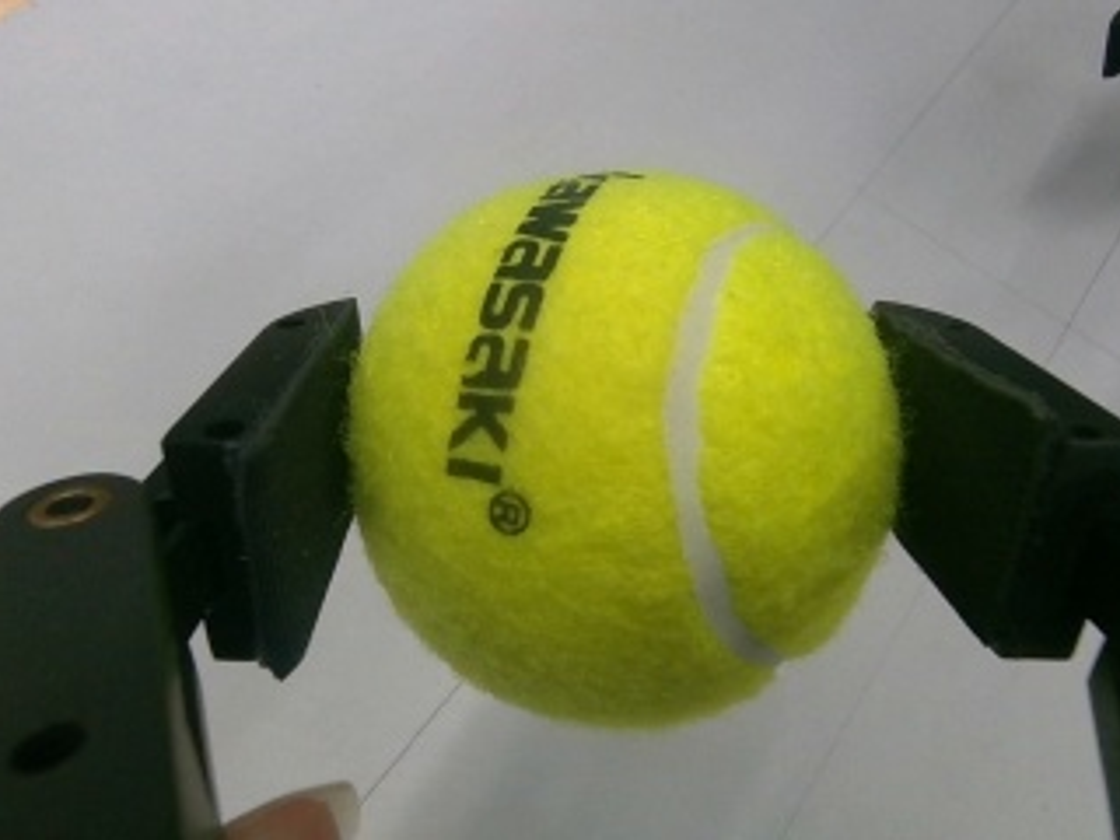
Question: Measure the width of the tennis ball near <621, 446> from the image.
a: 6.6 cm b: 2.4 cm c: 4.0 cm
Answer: a

